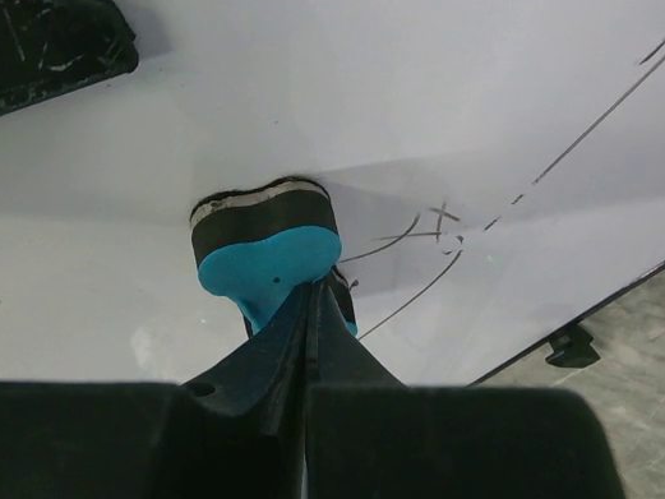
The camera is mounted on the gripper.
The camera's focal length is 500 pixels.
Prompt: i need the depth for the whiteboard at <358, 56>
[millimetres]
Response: 110 millimeters

